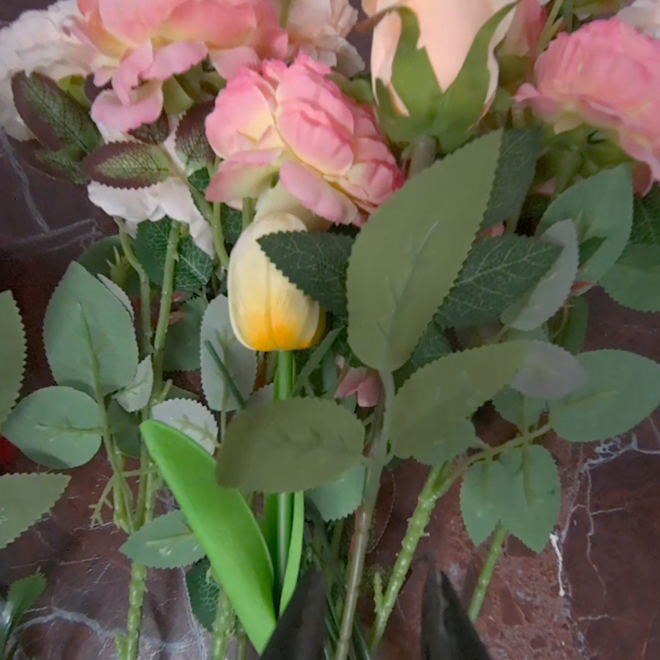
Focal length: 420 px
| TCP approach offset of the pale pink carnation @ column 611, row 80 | 0.116 m. |
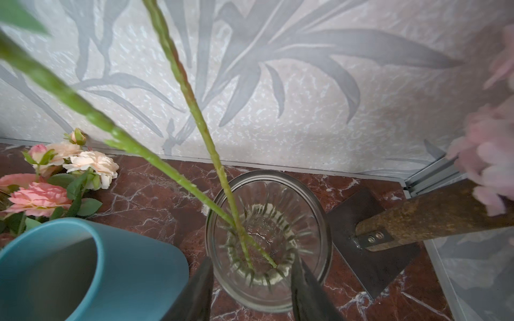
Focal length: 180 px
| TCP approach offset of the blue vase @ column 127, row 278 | 0.024 m. |
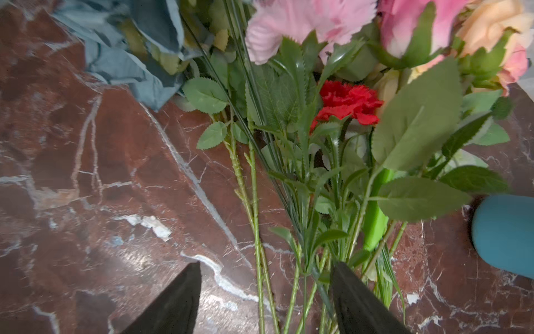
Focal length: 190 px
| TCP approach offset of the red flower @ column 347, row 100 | 0.072 m. |
